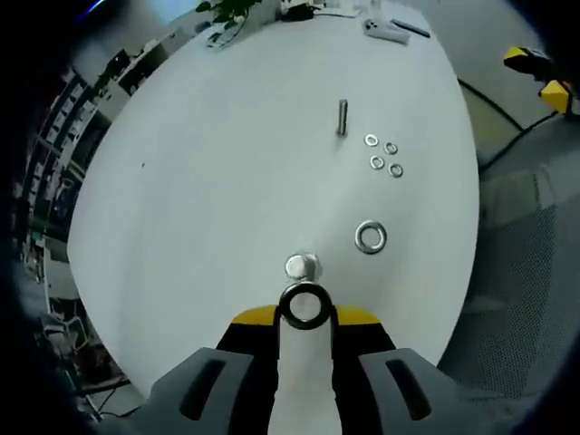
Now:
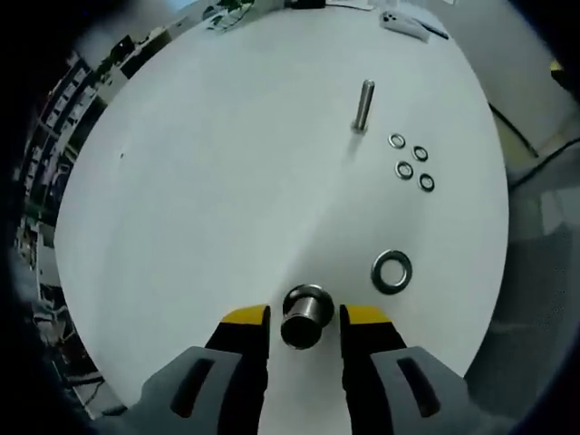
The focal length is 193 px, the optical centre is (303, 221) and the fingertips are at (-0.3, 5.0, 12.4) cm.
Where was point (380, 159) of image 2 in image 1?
[358, 156]
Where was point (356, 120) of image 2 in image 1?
[338, 127]
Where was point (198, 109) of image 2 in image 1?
[207, 121]
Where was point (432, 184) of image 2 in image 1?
[401, 171]
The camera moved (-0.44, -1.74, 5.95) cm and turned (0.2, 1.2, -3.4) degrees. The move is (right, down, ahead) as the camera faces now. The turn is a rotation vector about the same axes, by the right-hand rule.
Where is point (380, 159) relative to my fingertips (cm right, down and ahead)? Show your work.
Same point in image 1: (358, 156)
Lens distortion: too large to triangulate
Depth: about 16.4 cm
Right of the camera: about 7.2 cm
Down from the camera: about -5.9 cm
Offset = (right, down, depth) - fingertips = (7.2, -5.9, 16.4) - (-0.3, 5.0, 12.4) = (7.5, -10.9, 4.0) cm
Between the fingers? no
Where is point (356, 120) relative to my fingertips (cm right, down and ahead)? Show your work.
Same point in image 1: (338, 127)
Lens distortion: too large to triangulate
Depth: about 16.2 cm
Right of the camera: about 5.1 cm
Down from the camera: about -9.8 cm
Offset = (right, down, depth) - fingertips = (5.1, -9.8, 16.2) - (-0.3, 5.0, 12.4) = (5.4, -14.8, 3.8) cm
Between the fingers? no
